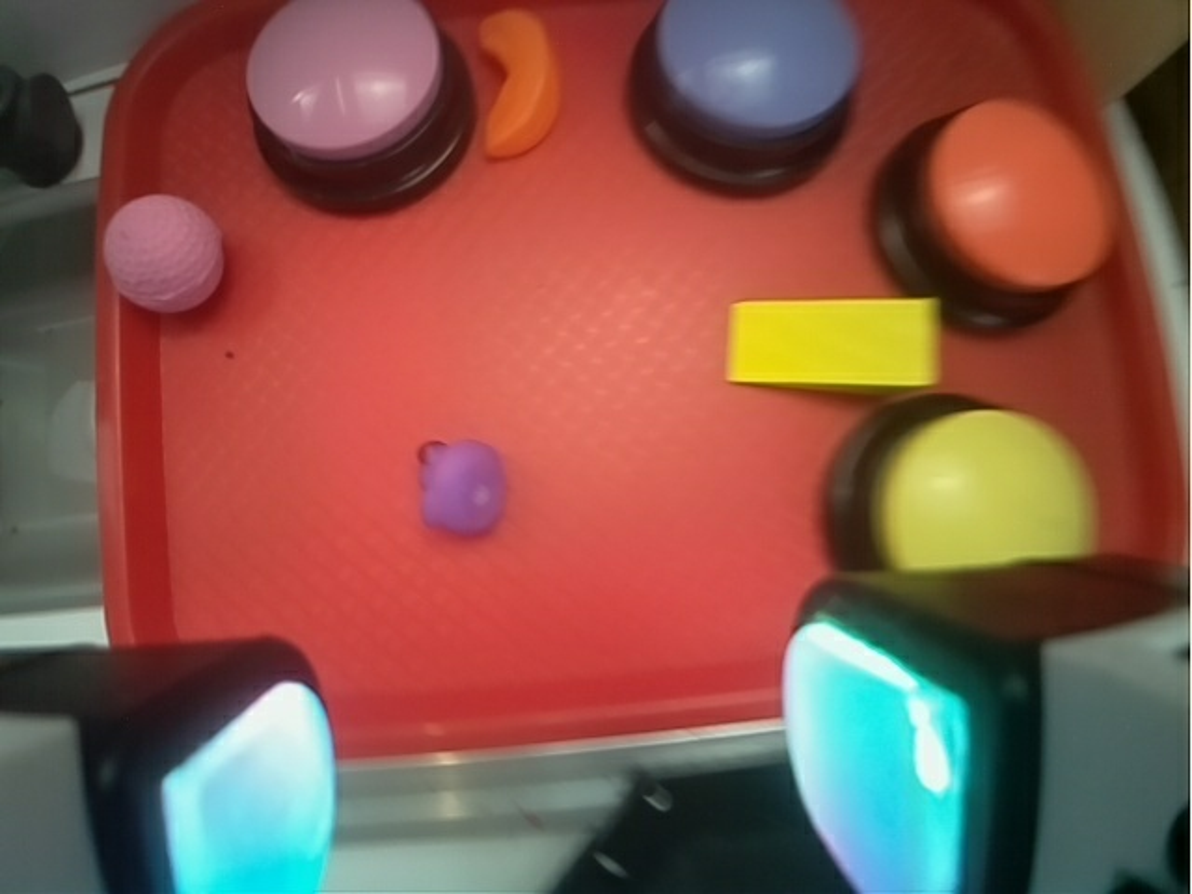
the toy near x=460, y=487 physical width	2.8 cm
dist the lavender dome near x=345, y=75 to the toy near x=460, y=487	14.8 cm
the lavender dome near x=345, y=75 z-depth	20.5 cm
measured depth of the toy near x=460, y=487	20.1 cm
